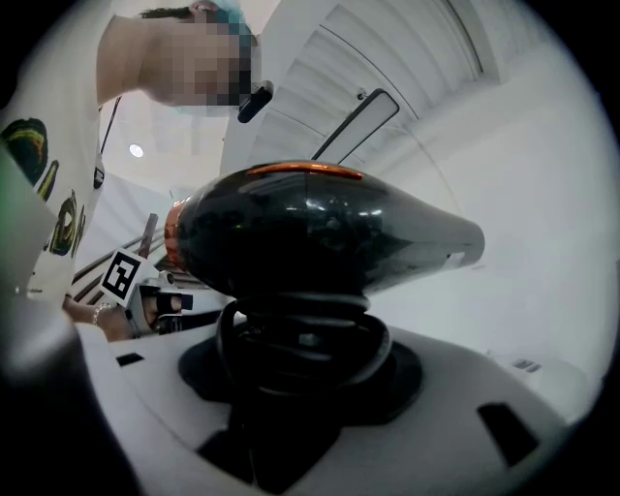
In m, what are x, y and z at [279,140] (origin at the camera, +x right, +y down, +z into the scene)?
(-0.277, -0.968, 1.154)

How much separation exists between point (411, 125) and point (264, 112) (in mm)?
1264

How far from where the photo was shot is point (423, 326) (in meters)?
0.78

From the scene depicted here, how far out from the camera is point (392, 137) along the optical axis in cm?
111.4

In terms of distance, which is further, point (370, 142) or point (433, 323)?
point (370, 142)

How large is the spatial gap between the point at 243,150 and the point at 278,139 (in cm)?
35.1

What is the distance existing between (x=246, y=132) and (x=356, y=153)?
1.07 metres

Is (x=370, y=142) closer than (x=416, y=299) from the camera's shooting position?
No

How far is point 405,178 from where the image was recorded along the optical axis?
104.0 cm

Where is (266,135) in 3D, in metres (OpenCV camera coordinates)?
(-0.378, -0.986, 1.081)

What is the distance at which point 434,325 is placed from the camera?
72.1 centimetres

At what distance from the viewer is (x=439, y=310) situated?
0.72 m

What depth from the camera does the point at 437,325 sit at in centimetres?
70.7

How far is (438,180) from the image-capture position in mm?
808

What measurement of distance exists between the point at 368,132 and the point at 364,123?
0.254 ft

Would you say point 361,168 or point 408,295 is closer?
point 408,295

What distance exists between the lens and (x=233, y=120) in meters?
0.74
